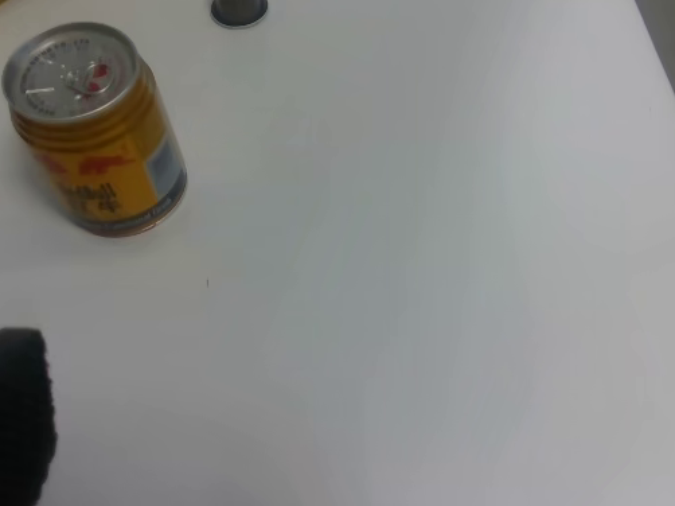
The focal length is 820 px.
How far is the small dark knob near (240, 7) from me, looking through this camera? A rough figure will do.
Answer: Estimated at 510 millimeters.
I'd like the real length of the can near (90, 119), please. A rough figure will do.
Answer: My estimate is 108 millimeters.
How wide does the can near (90, 119) measure? A rough figure will do.
Answer: Something like 62 millimeters.
